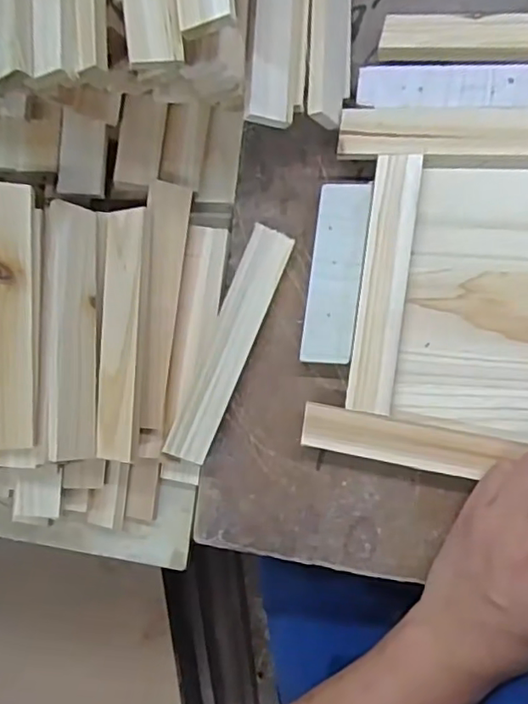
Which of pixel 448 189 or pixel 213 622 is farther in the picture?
pixel 213 622

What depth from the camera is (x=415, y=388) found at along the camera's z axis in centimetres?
37.4

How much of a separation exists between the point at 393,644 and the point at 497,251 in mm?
246

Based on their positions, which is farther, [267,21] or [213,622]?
[213,622]

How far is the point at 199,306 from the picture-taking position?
15.83 inches

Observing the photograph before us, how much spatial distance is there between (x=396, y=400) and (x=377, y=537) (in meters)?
0.090

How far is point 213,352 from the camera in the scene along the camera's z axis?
0.393 m

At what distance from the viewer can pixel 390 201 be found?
1.250ft

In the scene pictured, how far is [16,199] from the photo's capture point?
0.366 metres

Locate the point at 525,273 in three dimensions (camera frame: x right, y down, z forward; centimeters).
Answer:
(15.7, -4.6, 37.3)

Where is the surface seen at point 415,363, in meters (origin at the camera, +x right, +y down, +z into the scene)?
(0.093, 0.008, 0.376)

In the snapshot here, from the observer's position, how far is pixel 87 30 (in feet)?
1.068

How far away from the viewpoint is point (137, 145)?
16.02 inches

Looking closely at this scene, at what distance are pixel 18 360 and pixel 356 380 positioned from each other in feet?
0.670

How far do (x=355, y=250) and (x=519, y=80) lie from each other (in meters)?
0.134

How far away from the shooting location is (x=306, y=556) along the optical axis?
1.263 feet

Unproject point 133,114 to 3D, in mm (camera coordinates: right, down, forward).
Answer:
(-83, -149, 407)

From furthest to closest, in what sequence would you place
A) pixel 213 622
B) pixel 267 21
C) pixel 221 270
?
pixel 213 622 > pixel 221 270 > pixel 267 21

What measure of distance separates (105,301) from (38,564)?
0.904m

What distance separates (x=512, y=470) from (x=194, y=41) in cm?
28.4

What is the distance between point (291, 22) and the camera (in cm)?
36.6

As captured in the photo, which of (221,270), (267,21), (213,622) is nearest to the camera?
(267,21)

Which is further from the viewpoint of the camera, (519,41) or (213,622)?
(213,622)
